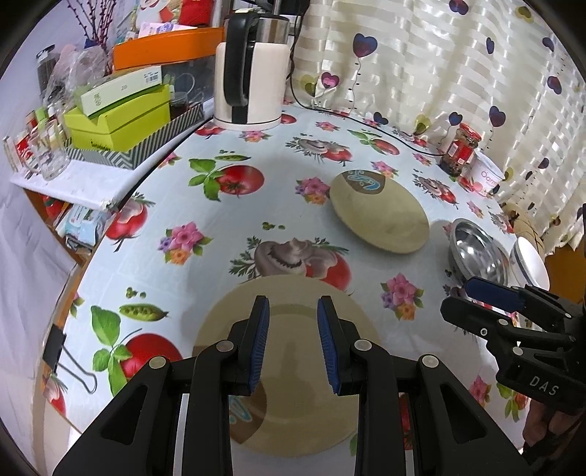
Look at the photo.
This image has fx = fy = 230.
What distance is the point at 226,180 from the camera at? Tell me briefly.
It's roughly 28.6 centimeters from the lens.
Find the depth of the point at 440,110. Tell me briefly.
Looks like 41.2 centimeters.
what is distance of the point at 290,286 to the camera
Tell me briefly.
Maybe 19.3 centimeters.
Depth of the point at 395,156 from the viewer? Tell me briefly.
41.6 centimeters, roughly.
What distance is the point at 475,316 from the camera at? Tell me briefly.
The point at 475,316 sits about 9.9 centimeters away.
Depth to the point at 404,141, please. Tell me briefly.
It's 49.7 centimeters away.
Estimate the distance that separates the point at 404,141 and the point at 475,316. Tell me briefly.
About 54.4 centimeters, straight-line.
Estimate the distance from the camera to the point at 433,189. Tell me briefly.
Its depth is about 36.8 centimeters.
